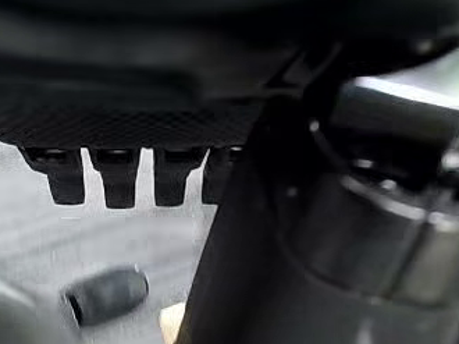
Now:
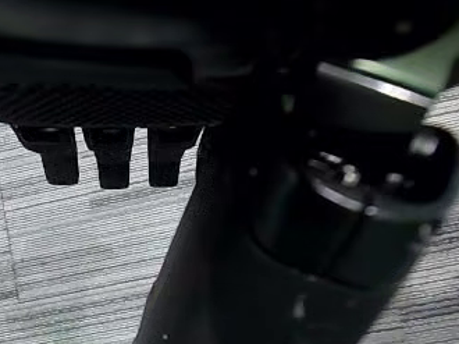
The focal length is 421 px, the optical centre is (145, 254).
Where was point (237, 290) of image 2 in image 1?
on the gripper
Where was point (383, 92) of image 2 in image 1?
on the gripper
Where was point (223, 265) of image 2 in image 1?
on the gripper
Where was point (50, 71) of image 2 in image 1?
on the gripper
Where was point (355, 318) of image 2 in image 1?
on the gripper
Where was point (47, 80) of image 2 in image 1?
on the gripper
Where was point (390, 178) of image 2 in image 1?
on the gripper
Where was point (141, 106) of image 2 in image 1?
on the gripper
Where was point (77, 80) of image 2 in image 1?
on the gripper
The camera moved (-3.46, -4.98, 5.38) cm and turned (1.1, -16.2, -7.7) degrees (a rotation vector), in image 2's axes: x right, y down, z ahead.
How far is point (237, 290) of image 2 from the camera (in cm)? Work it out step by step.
In image 1: it moves with the camera, so can't triangulate
Estimated depth: about 5.9 cm
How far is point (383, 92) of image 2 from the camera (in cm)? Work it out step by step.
In image 1: it moves with the camera, so can't triangulate
Estimated depth: about 4.8 cm
